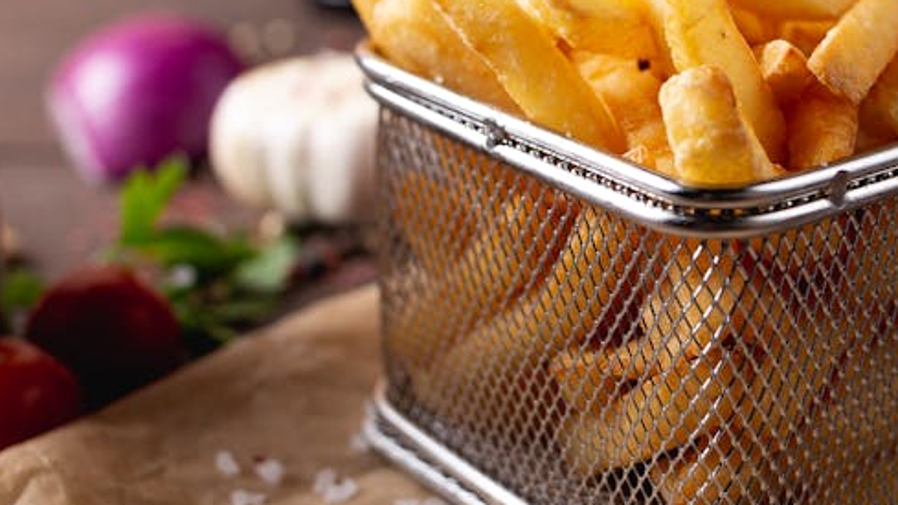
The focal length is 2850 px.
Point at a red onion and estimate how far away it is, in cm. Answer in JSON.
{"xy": [138, 94], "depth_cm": 60.9}
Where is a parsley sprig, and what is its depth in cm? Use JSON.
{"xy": [201, 258], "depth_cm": 54.2}
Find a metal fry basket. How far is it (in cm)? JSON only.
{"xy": [774, 335], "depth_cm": 41.3}
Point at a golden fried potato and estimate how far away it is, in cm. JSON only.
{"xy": [709, 21], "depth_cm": 40.7}
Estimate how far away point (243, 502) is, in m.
0.454
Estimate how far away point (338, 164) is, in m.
0.573
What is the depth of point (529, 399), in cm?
44.1
